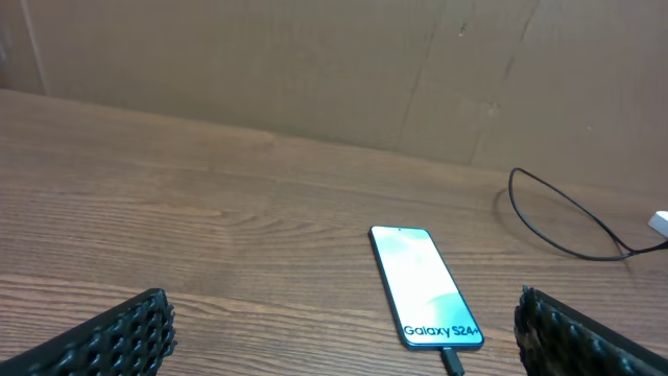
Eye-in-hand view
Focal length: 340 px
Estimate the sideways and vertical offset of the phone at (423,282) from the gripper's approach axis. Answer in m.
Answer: Move the gripper 0.089 meters right and 0.162 meters down.
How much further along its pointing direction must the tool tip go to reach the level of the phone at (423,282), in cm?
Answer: Estimated 19.4 centimeters.
